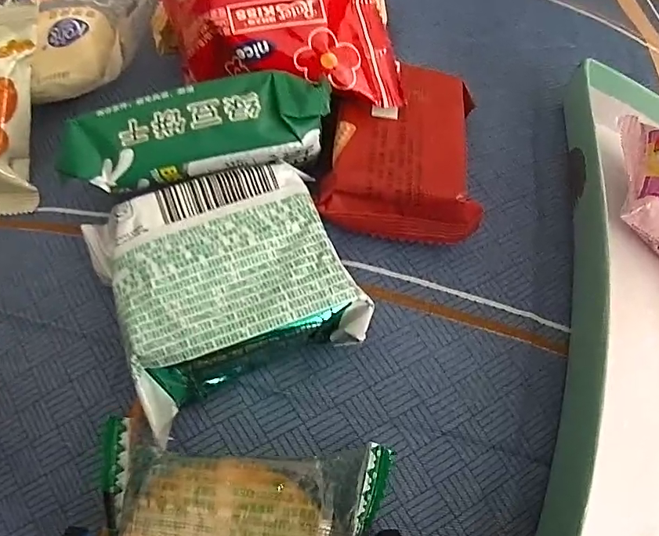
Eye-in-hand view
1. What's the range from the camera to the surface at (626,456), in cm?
Roughly 12.7 cm.
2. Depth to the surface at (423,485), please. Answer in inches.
The surface at (423,485) sits about 4.7 in away.
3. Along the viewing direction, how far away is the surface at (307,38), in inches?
It's about 5.3 in away.
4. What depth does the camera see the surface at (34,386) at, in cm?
Approximately 12.4 cm.
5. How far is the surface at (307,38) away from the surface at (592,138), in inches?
They're about 4.0 in apart.
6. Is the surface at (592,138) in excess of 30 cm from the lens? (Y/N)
N
